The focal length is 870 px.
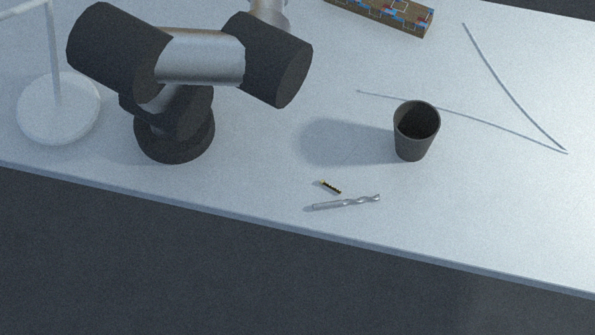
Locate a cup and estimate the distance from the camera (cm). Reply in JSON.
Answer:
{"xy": [415, 127], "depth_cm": 147.6}

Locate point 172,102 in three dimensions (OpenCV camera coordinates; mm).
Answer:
(-193, -101, 1345)

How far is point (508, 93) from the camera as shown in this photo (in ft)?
5.040

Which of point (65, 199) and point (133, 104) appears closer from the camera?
point (133, 104)

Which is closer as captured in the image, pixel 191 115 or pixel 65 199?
pixel 191 115

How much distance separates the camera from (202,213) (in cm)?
214.5

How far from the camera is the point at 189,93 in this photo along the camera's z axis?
53.20 inches

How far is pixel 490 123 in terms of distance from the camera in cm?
150.4

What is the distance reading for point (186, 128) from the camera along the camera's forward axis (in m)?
1.396

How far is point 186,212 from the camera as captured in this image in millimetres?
2146

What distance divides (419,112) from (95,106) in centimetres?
55.9

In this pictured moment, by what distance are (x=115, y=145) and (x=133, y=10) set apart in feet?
0.949

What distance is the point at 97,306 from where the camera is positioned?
2037mm

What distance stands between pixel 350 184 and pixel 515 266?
299mm

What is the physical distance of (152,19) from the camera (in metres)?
1.618

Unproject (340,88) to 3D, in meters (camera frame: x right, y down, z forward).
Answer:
(0.076, -0.140, 1.544)

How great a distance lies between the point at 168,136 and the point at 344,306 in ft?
2.523

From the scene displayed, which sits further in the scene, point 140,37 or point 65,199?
point 65,199
